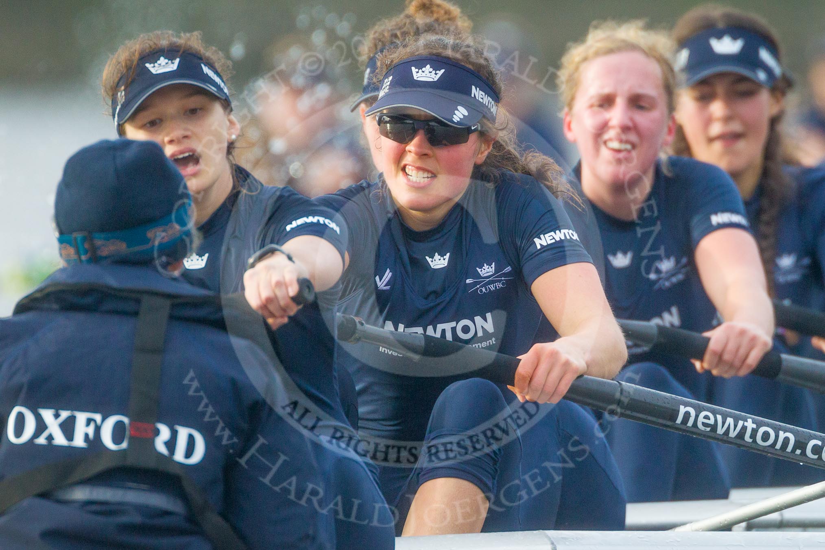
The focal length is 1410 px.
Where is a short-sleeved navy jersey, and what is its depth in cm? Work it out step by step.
Pixel: (445, 289)
Edges: (358, 402), (536, 182)
Size in the image = √((536 - 358)² + (402 - 182)²) = 283 px
Physical size ≈ 46.1 cm
Distance = focal length · physical size / size in the image = 1410 · 46.1 / 283 = 229.7 cm
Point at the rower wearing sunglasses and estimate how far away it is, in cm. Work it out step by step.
Pixel: (464, 290)
Edges: (431, 35), (489, 529)
Size in the image = √((489 - 431)² + (529 - 35)²) = 497 px
Physical size ≈ 80.1 cm
Distance = focal length · physical size / size in the image = 1410 · 80.1 / 497 = 227.2 cm
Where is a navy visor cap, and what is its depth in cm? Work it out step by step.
Pixel: (437, 90)
Edges: (381, 81), (498, 100)
Size in the image = √((498 - 381)² + (100 - 81)²) = 119 px
Physical size ≈ 18.7 cm
Distance = focal length · physical size / size in the image = 1410 · 18.7 / 119 = 221.6 cm
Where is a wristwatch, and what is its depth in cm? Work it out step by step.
Pixel: (267, 253)
Edges: (247, 260), (285, 251)
Size in the image = √((285 - 247)² + (260 - 251)²) = 39 px
Physical size ≈ 5.5 cm
Distance = focal length · physical size / size in the image = 1410 · 5.5 / 39 = 198.8 cm
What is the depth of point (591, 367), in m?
2.14
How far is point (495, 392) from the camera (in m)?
2.18
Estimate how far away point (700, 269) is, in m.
2.76
